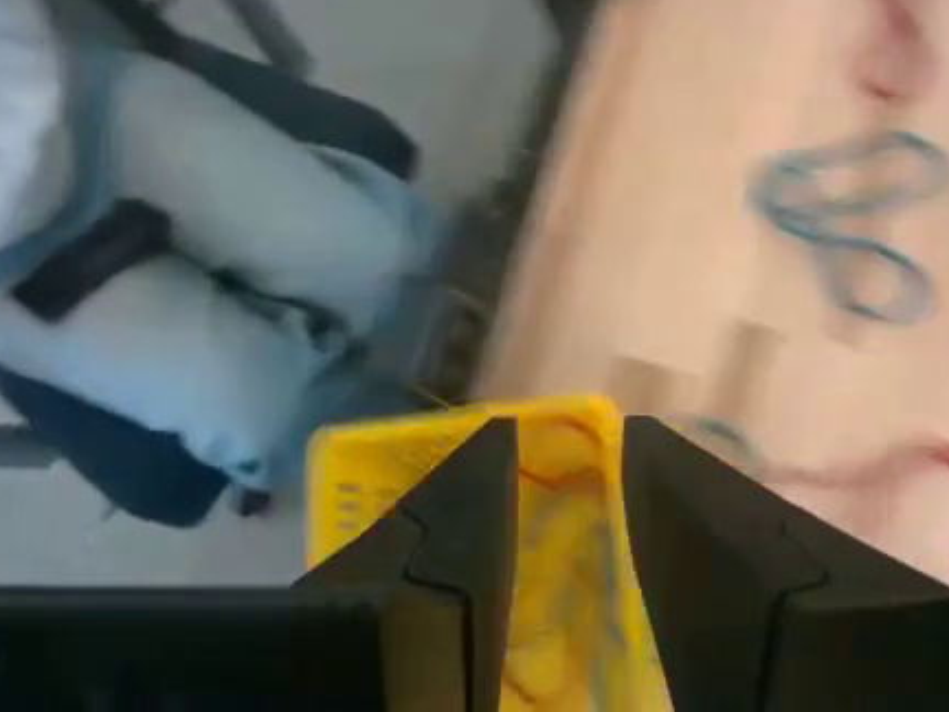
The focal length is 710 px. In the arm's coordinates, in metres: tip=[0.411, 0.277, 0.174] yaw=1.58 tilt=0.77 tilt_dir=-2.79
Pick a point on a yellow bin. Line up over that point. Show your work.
Yellow bin: pixel (581, 655)
Spot straight below the gripper: (679, 526)
Gap right in the image ≈ -0.038 m
Gap up in the image ≈ -0.046 m
Image right, in the arm's axes = (cos(yaw), sin(yaw)) = (cos(1.58), sin(1.58)) = (-0.009, 1.000)
Image up, in the arm's axes = (-sin(yaw), cos(yaw)) = (-1.000, -0.009)
Move = gap right × image right + gap up × image up = -0.038 × (-0.009, 1.000) + (-0.046) × (-1.000, -0.009) = (0.046, -0.038) m
New position = tip + move = (0.411, 0.277) + (0.046, -0.038) = (0.457, 0.239) m
Length of the move = √(0.046² + (-0.038)²) = 0.060 m
Lined up already (within 0.02 m)? 0.060 ≥ 0.02, so no
